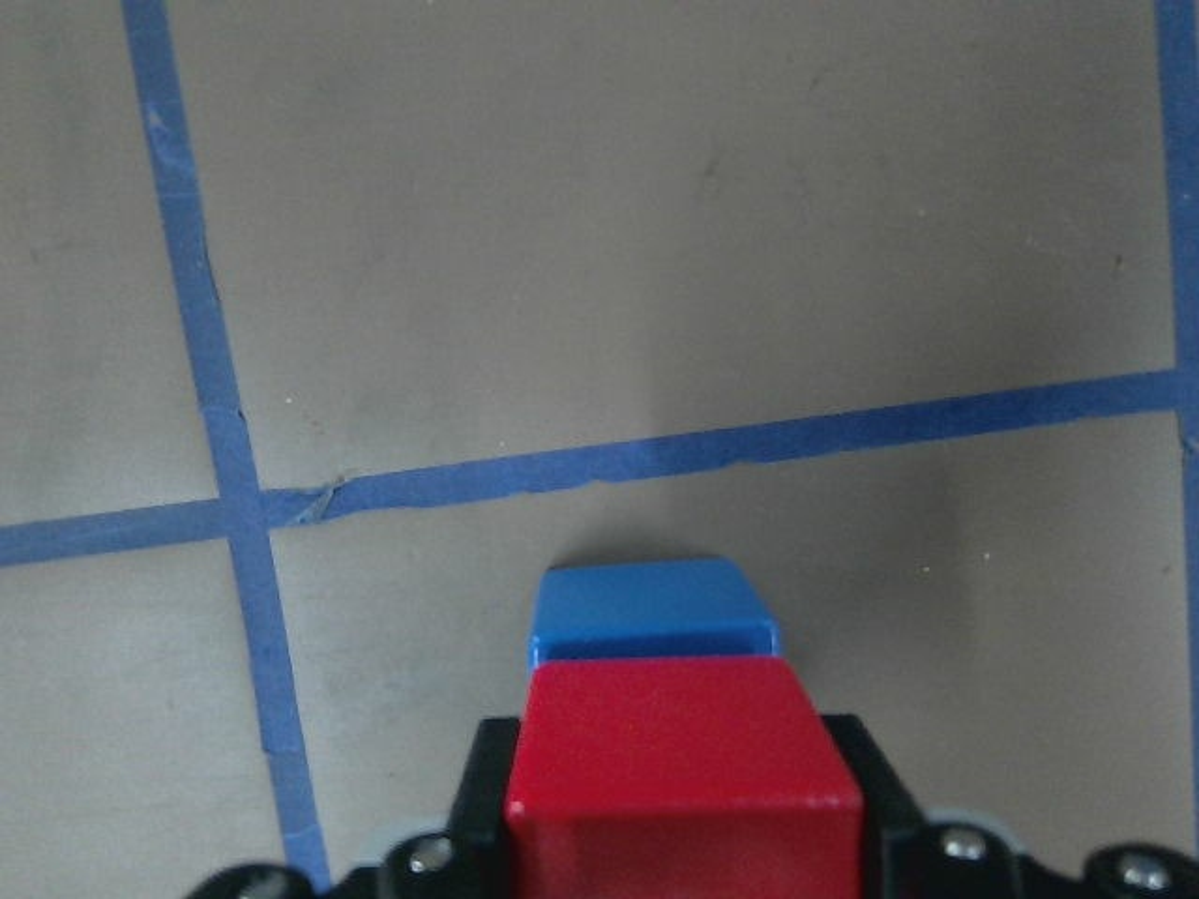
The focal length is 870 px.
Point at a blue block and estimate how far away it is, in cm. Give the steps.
Location: (652, 609)
Opposite edges: (532, 621), (762, 603)
Span in pixels = √((762 - 532)² + (621 - 603)²) = 231 px
Physical span ≈ 4.8 cm
Depth = focal length × physical span / span in pixels = 870 × 4.8 / 231 = 18.1 cm
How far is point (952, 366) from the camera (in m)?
0.213
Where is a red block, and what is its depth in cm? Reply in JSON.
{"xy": [675, 768], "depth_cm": 12.3}
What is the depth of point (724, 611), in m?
0.177
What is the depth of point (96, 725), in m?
0.221
